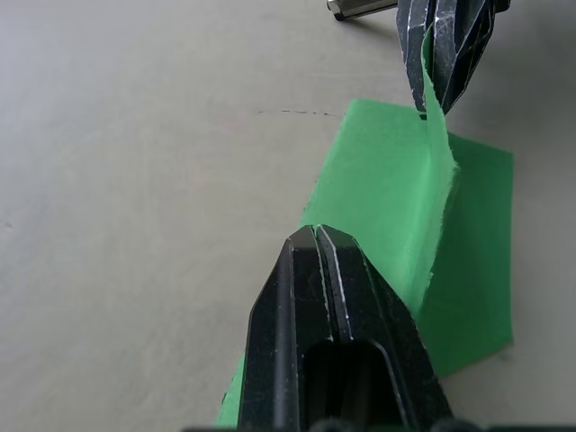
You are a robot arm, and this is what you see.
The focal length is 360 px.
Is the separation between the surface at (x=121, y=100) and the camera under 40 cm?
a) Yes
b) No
a

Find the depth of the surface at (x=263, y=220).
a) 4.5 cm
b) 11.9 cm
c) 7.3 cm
b

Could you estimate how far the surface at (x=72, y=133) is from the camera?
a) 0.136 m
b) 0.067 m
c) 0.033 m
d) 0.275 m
a

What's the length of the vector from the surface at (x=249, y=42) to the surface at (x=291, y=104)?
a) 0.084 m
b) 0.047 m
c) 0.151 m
b

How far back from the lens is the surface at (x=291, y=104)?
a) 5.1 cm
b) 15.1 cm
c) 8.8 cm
b

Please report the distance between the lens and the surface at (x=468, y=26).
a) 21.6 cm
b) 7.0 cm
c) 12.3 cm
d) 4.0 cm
c

